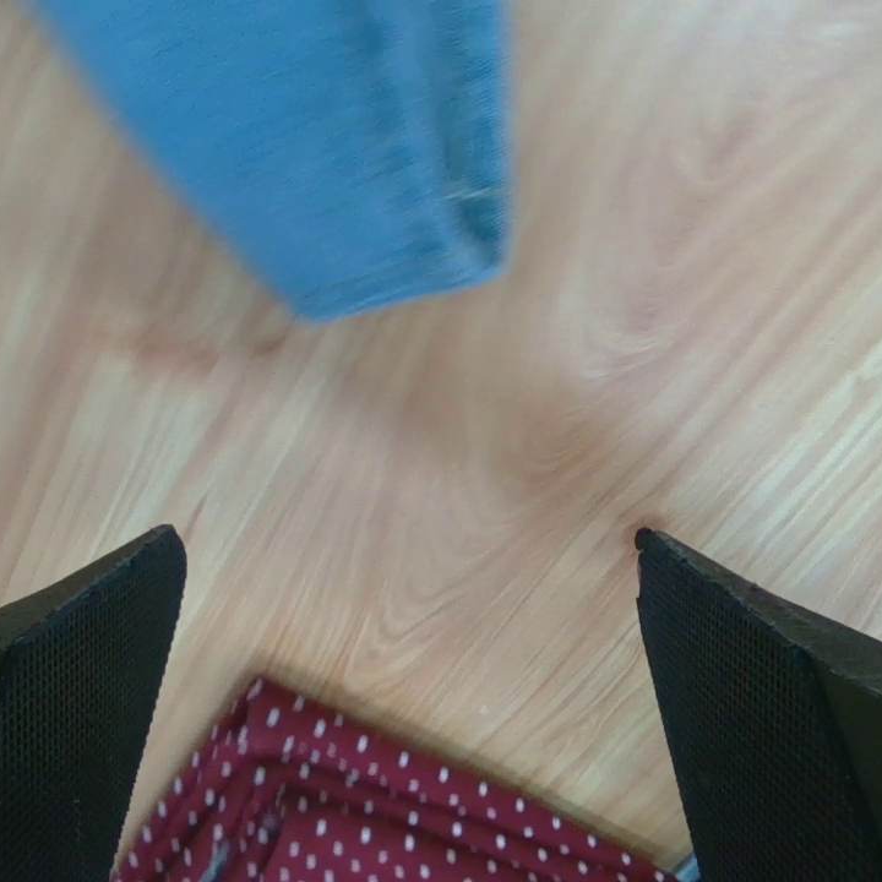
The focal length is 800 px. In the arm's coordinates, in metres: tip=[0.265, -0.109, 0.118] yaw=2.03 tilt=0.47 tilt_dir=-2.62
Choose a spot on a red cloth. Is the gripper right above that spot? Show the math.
Red cloth: at (301, 804)
Spot straight below the gripper: (424, 370)
Gap right in the picture ~ -0.043 m
Gap up in the picture ~ -0.162 m
Picture right, in the arm's axes = (cos(yaw), sin(yaw)) = (cos(2.03), sin(2.03)) = (-0.443, 0.896)
Picture up, in the arm's axes = (-sin(yaw), cos(yaw)) = (-0.896, -0.443)
Move = gap right * picture right + gap up * picture up = -0.043 * (-0.443, 0.896) + (-0.162) * (-0.896, -0.443) = (0.164, 0.033) m
Target = tip + move = (0.265, -0.109) + (0.164, 0.033) = (0.429, -0.076) m
Length of the move = sqrt(0.164**2 + 0.033**2) = 0.167 m
Lined up (within 0.02 m)? 0.167 >= 0.02, so no
